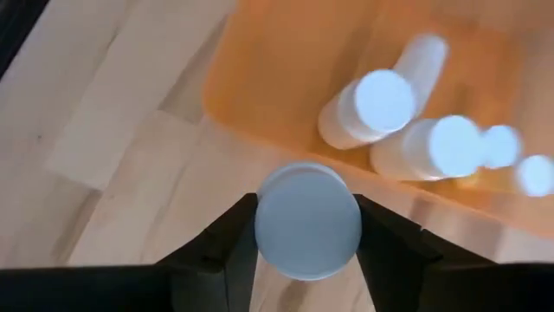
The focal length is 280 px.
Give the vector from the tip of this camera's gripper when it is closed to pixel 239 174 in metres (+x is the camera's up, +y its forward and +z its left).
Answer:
(0.006, 0.098, 0.041)

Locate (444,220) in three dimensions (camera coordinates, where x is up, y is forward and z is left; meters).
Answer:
(-0.051, 0.227, -0.134)

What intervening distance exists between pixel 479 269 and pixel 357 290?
186mm

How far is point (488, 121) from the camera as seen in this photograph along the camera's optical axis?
242 millimetres

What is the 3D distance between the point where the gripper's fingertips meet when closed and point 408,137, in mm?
99

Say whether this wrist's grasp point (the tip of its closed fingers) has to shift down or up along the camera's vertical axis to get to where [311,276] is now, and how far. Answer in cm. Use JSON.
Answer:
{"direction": "down", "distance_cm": 2.0}

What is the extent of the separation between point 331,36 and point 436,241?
0.20 metres

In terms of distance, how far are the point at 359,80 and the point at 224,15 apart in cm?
12.7

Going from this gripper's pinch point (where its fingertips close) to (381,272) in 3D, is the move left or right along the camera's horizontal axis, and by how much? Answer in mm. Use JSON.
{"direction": "right", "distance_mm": 18}

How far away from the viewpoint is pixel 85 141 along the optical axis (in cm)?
19.4

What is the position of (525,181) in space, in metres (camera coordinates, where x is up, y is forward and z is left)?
(-0.015, 0.173, -0.153)

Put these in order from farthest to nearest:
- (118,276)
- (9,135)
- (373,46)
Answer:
(373,46), (9,135), (118,276)

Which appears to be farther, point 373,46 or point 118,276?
point 373,46

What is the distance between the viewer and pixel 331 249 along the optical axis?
0.09 metres

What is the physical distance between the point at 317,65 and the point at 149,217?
17.0cm

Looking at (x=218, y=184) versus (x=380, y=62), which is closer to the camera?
(x=218, y=184)

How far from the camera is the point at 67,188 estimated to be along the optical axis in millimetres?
189

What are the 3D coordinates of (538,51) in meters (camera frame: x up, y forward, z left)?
(0.098, 0.257, -0.239)

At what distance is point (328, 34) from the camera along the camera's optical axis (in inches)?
8.98

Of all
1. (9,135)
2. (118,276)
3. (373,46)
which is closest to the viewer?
(118,276)

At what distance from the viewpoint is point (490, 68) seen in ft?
0.81

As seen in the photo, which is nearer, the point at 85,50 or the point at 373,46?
the point at 85,50

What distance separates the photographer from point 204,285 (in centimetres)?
5.0

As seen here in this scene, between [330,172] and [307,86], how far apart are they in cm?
14.0

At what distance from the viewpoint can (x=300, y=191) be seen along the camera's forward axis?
9.2cm

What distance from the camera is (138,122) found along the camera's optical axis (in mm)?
200

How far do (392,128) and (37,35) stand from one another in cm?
24.7
